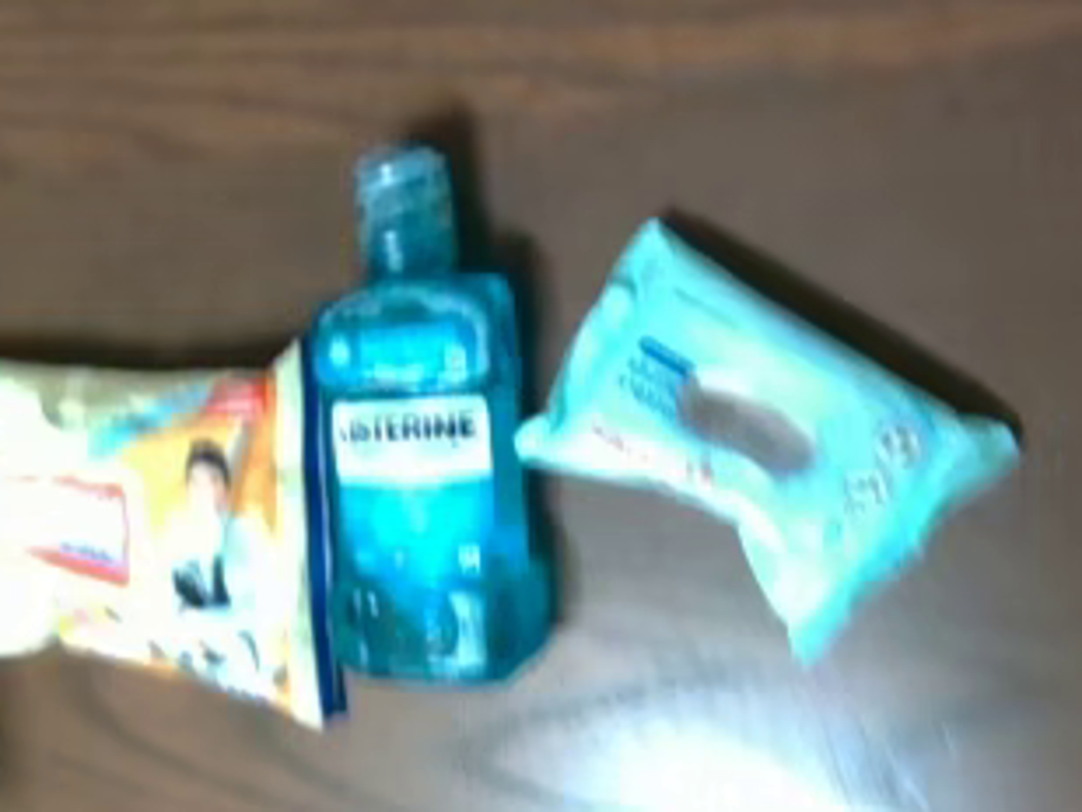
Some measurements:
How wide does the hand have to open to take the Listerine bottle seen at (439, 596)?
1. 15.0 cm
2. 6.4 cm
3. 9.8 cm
2
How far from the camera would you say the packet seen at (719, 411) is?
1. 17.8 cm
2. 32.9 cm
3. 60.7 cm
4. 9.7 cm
2
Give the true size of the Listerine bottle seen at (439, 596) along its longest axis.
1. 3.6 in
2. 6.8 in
2
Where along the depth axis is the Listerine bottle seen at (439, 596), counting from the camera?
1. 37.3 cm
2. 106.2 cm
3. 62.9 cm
1
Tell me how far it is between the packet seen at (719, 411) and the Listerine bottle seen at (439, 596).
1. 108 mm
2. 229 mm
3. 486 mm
1
